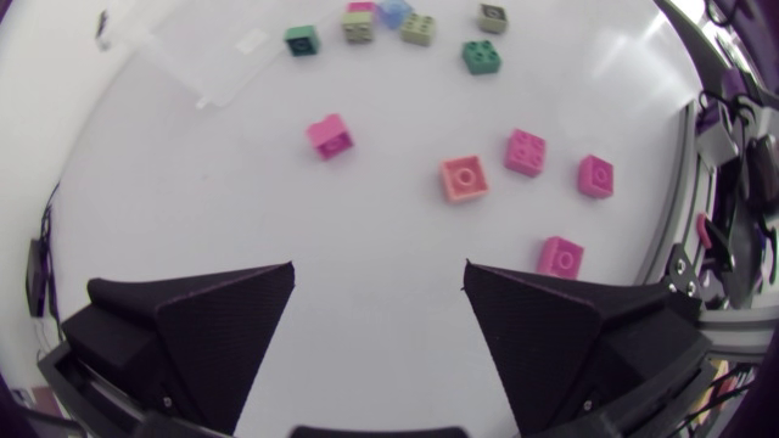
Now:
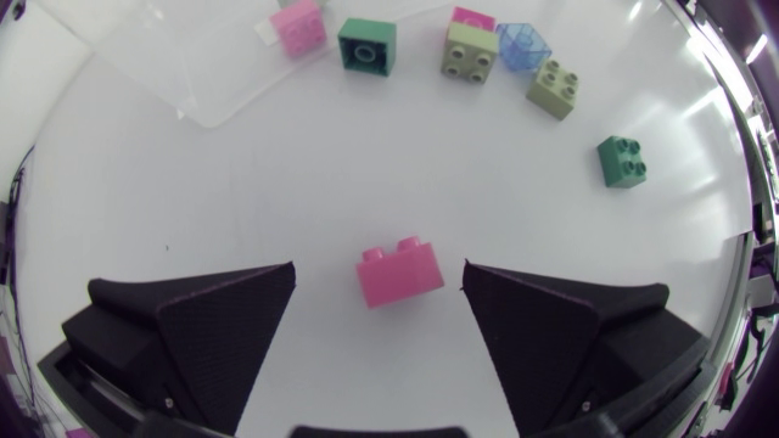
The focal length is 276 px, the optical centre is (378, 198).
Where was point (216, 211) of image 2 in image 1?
[233, 146]
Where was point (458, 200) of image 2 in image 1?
[362, 102]
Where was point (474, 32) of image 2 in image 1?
[358, 14]
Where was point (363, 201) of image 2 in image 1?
[311, 116]
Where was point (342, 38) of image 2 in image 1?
[287, 40]
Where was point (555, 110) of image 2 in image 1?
[421, 41]
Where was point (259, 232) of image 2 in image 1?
[260, 148]
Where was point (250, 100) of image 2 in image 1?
[243, 87]
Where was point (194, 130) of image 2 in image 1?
[211, 112]
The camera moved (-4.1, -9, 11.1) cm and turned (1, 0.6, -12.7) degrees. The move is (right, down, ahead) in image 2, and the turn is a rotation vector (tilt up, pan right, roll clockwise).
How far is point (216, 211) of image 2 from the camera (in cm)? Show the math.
Match in image 1: (233, 146)
Lens distortion: too large to triangulate
Depth by eye: about 14.7 cm
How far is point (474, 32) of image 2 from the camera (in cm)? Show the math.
Match in image 1: (358, 14)
Lens distortion: too large to triangulate
Depth by eye: about 13.9 cm
